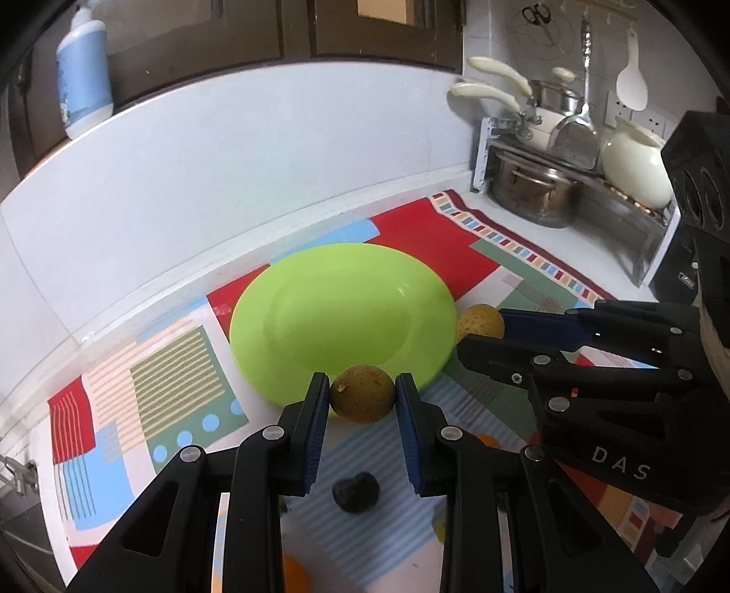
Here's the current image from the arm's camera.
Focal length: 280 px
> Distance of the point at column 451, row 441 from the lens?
74 millimetres
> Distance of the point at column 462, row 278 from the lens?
319 millimetres
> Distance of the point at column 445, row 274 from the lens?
324 millimetres
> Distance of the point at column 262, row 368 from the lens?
222 millimetres
